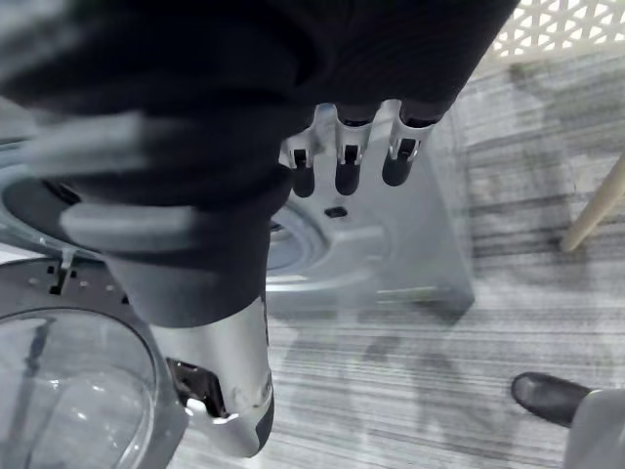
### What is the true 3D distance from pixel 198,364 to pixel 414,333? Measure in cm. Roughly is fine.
61 cm

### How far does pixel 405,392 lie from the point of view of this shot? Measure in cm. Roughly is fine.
58 cm

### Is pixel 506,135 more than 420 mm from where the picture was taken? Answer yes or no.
yes

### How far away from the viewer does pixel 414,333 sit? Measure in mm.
600 mm

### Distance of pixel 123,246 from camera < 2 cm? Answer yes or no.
no

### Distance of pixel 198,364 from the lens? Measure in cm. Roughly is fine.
6 cm

